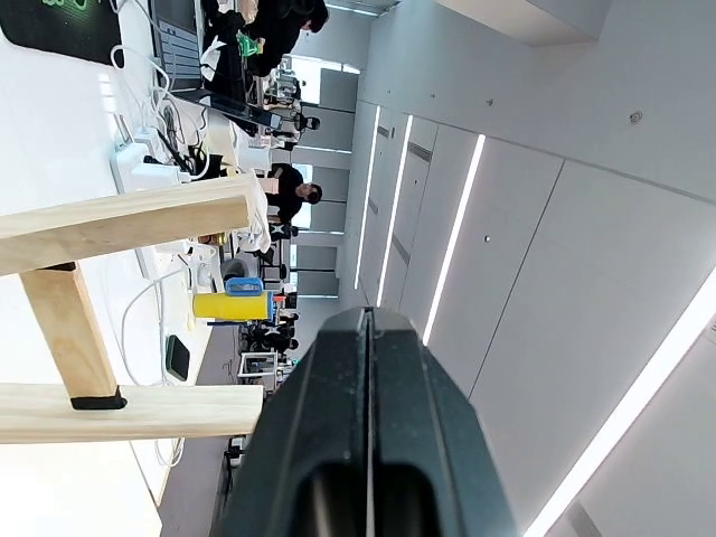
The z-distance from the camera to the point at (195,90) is 872 mm.
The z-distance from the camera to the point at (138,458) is 591 mm.
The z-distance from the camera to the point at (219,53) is 1011 mm.
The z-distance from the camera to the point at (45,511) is 351 mm.
